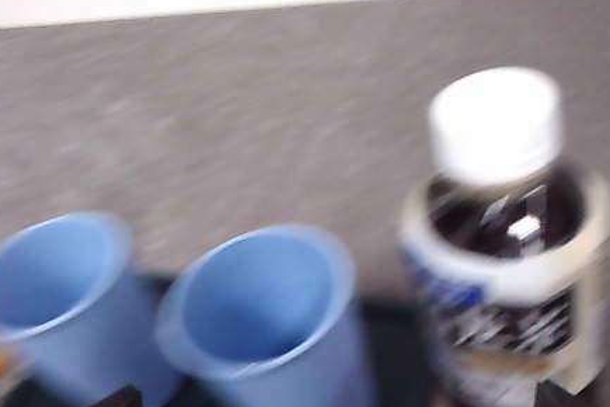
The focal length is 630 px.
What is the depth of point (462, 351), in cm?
21.2
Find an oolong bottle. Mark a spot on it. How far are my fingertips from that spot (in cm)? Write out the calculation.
Where the fingertips would meet: at (342, 403), depth ≈ 12.3 cm
Oolong bottle: at (508, 282), depth ≈ 17.8 cm
Ahead = object depth - fingertip depth = 17.8 - 12.3 = 5.5 cm
Right of the fingertips ≈ 4.7 cm
Down from the fingertips ≈ -2.1 cm
Distance = √(ahead² + right² + down²) = √(5.5² + 4.7² + (-2.1)²) = 7.5 cm
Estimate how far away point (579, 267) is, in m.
0.177
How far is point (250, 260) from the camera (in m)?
0.308
